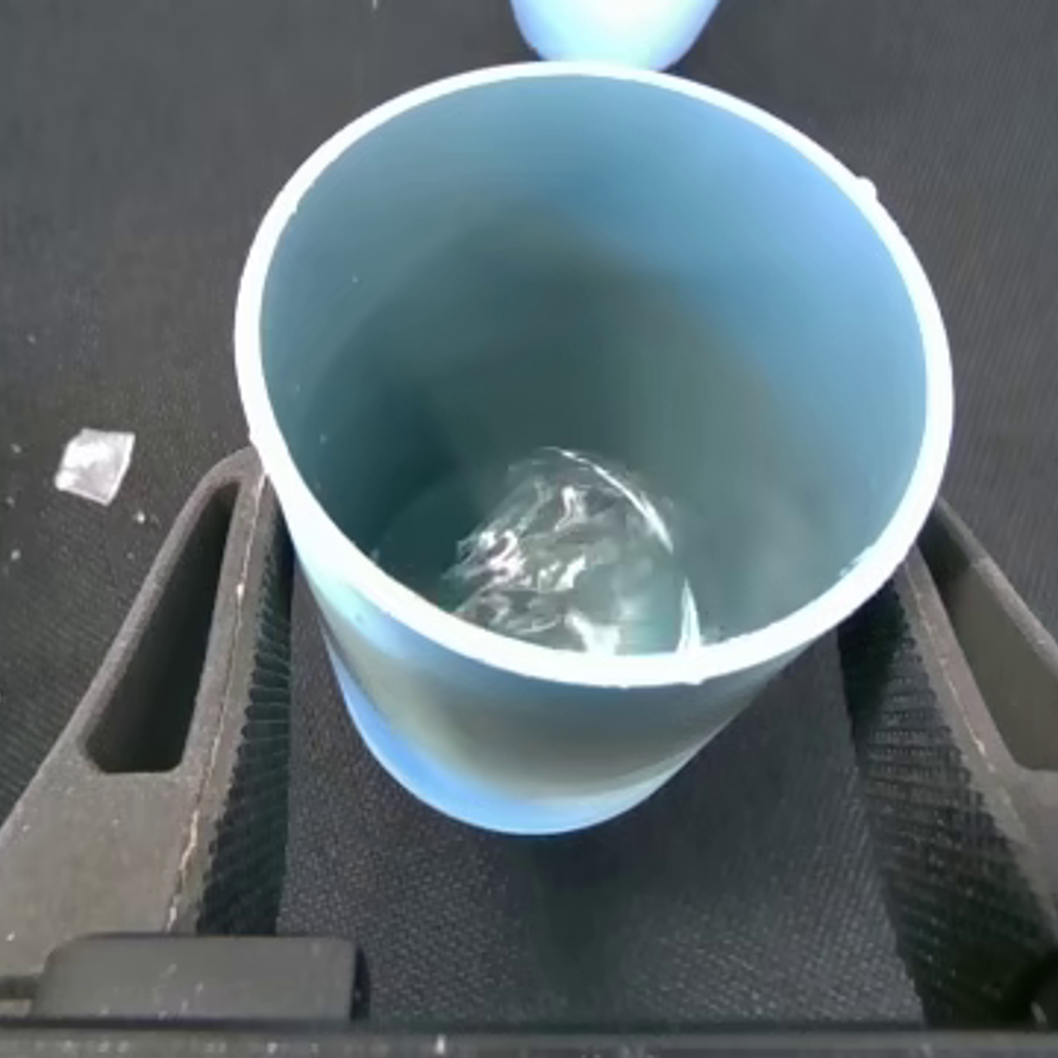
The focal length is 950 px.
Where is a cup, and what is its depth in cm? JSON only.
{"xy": [580, 265], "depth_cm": 12.5}
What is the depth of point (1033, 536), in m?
0.194
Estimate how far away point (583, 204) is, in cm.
11.7
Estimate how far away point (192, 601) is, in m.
0.100
